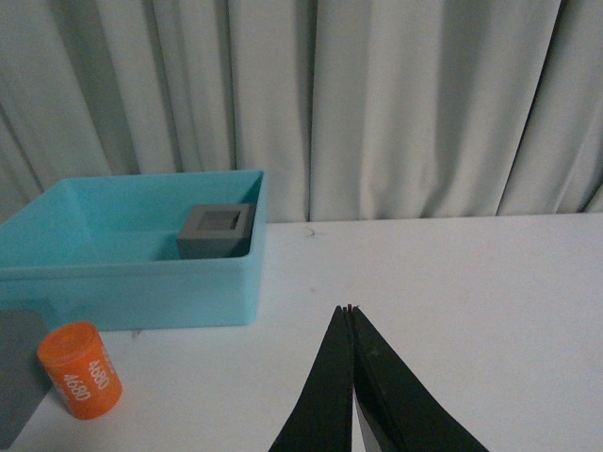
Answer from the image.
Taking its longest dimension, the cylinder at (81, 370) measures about 0.09 meters.
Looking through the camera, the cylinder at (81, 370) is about 0.32 meters away.
